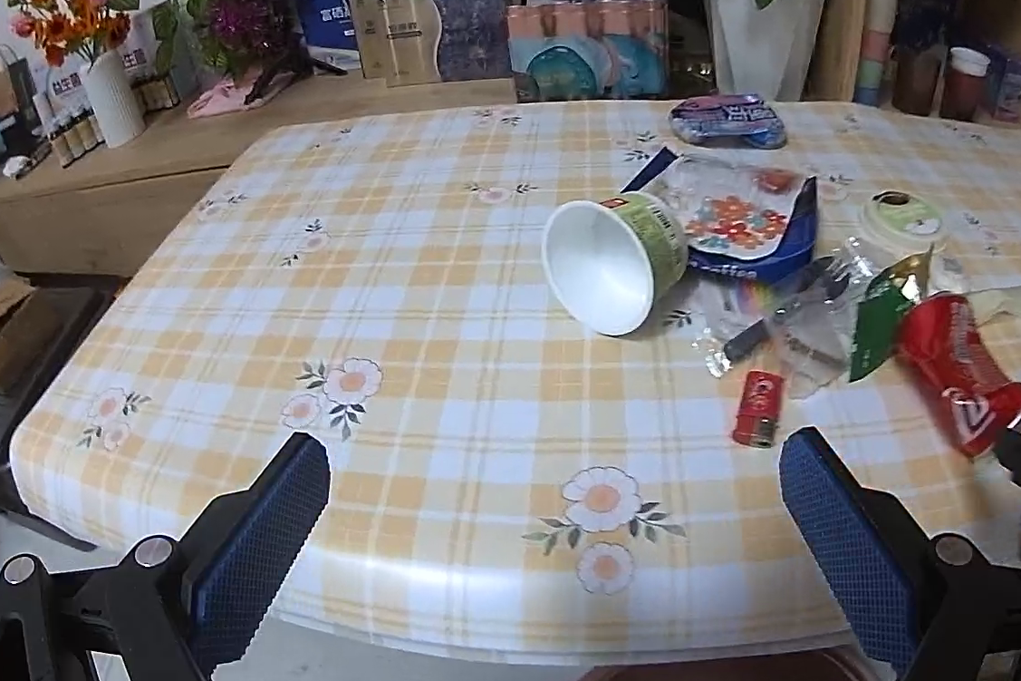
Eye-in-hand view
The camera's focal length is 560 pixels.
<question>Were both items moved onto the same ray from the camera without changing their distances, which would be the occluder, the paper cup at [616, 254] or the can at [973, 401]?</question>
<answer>The can</answer>
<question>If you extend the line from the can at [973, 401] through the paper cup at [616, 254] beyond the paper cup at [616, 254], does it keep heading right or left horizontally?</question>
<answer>Left</answer>
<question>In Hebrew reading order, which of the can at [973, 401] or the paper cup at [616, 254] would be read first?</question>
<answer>The can</answer>
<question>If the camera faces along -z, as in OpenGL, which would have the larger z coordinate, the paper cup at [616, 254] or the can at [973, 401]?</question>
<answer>The can</answer>
